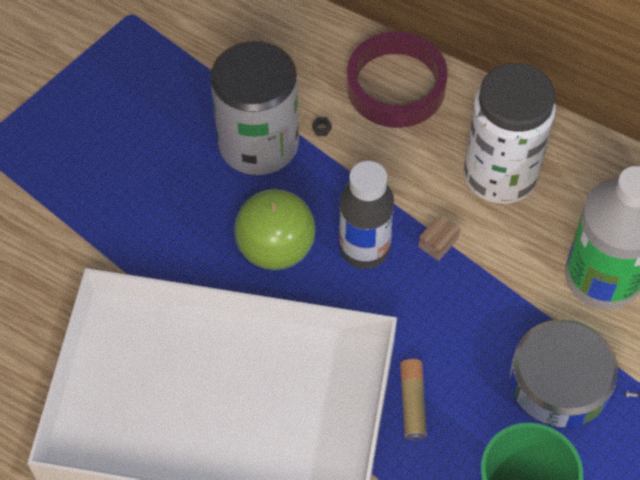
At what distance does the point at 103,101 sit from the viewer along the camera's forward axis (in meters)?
1.30

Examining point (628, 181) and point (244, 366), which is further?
point (244, 366)

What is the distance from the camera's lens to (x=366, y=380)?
1161 millimetres

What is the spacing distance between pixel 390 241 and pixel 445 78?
0.18 meters

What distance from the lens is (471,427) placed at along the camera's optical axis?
3.751 ft

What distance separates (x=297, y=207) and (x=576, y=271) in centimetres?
24.2

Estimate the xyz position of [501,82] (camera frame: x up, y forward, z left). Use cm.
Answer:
(13.1, 115.6, -15.1)

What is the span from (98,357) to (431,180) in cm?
33.8

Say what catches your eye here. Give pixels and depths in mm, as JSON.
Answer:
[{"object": "can", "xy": [256, 107], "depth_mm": 1169}]

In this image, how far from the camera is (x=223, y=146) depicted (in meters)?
1.25

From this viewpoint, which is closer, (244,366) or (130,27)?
(244,366)

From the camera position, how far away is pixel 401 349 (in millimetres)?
1178

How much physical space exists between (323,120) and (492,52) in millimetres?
549

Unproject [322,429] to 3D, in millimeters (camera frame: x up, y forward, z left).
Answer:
(-155, 1140, -2)

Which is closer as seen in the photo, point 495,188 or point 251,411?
point 251,411

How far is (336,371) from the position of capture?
116.5 centimetres

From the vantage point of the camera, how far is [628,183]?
1080mm

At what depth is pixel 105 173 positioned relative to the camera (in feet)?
4.15
